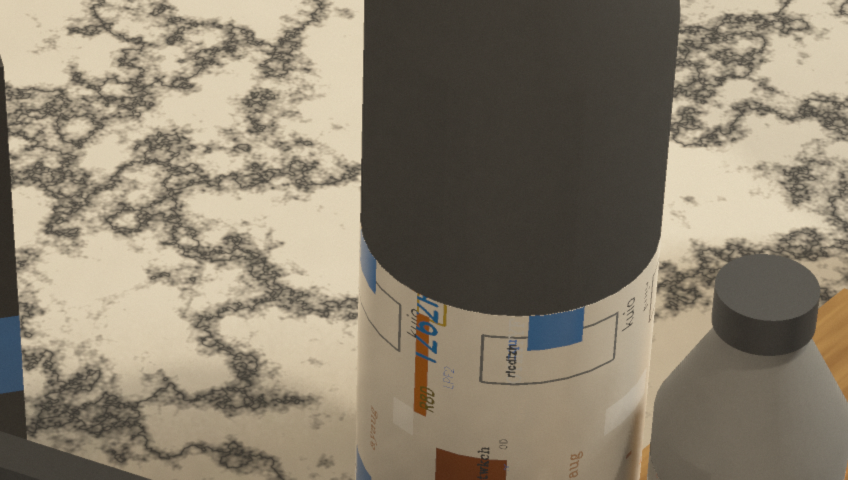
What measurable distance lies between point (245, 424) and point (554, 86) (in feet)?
0.920

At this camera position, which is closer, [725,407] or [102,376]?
[725,407]

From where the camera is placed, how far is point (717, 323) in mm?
972

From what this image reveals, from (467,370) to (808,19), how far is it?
1.381 ft

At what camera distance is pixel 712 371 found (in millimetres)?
979

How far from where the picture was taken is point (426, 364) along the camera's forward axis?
3.227ft

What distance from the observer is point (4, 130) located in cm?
104.5

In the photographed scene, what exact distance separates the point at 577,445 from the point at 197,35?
15.21 inches

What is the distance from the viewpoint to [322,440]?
115.2 centimetres

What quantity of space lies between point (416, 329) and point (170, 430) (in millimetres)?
199

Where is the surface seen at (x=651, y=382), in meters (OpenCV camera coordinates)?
(0.079, 0.049, 1.180)

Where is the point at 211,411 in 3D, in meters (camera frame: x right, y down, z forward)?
(-0.072, 0.058, 1.162)

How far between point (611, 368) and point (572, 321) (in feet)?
0.094

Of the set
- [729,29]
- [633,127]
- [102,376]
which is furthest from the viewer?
[729,29]

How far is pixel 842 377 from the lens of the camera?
46.62 inches

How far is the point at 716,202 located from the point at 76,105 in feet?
0.806

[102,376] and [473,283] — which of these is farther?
[102,376]

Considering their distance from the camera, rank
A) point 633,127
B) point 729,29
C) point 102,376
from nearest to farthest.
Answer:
point 633,127 → point 102,376 → point 729,29

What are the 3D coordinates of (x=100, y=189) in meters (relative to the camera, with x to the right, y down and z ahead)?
(-0.119, -0.019, 1.257)

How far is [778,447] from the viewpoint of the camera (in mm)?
976

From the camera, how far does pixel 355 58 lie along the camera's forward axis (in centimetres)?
132.6

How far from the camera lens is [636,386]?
3.312 ft
